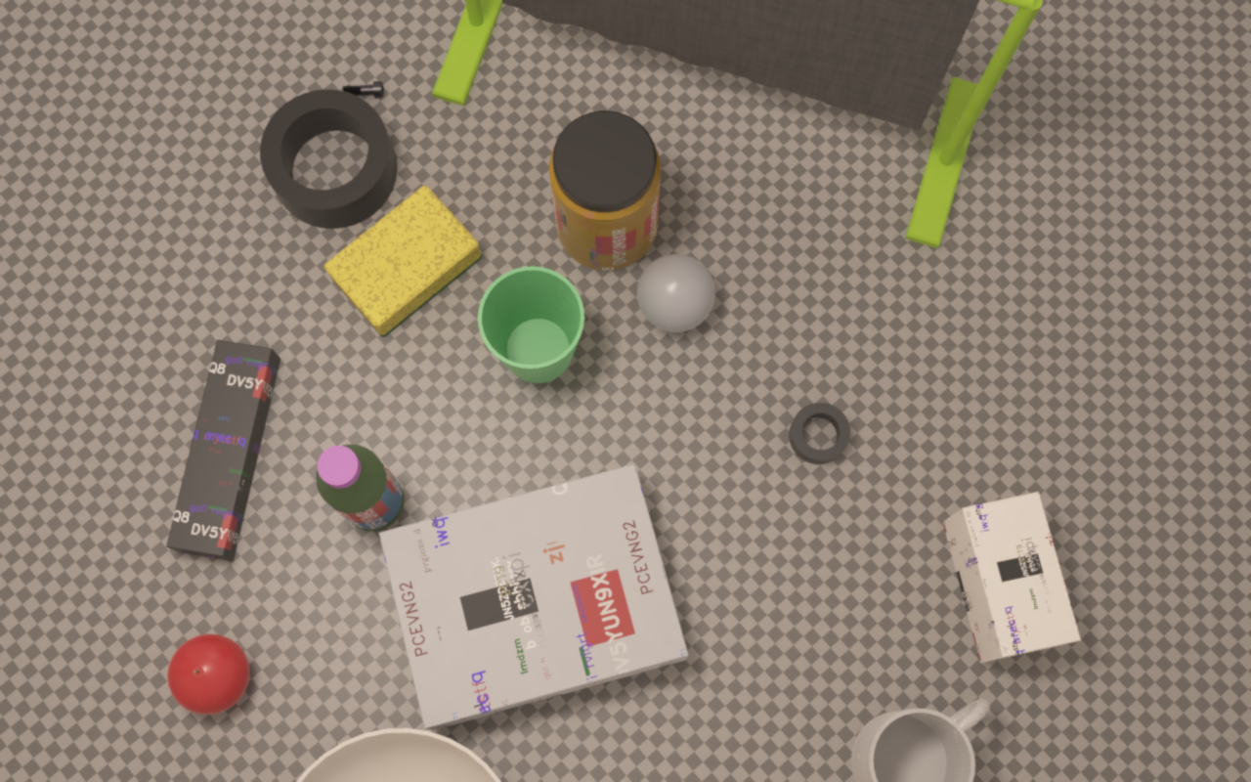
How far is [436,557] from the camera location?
1.160m

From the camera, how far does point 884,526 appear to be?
4.028 feet

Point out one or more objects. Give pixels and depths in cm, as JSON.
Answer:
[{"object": "cup", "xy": [532, 322], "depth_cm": 126.7}, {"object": "box", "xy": [532, 597], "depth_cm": 115.2}]

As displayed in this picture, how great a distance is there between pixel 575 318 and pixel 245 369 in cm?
28.3

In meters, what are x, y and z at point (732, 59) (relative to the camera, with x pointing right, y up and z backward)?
(0.089, 0.277, -1.212)

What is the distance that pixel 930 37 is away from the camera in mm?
1088

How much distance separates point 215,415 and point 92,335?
15.0cm

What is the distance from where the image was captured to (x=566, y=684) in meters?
1.136

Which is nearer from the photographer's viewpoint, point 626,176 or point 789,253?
point 626,176

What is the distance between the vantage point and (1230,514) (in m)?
1.230

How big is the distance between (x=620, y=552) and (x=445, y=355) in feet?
0.801

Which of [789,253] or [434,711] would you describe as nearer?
[434,711]

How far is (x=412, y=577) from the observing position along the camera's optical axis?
1.156m

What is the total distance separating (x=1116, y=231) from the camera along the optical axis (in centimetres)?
129.1

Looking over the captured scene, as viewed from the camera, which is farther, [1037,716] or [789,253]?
[789,253]

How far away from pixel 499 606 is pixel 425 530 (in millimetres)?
86

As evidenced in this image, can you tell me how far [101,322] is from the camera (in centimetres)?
127.1

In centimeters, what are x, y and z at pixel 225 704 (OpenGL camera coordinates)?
(-31.8, -24.9, -115.3)
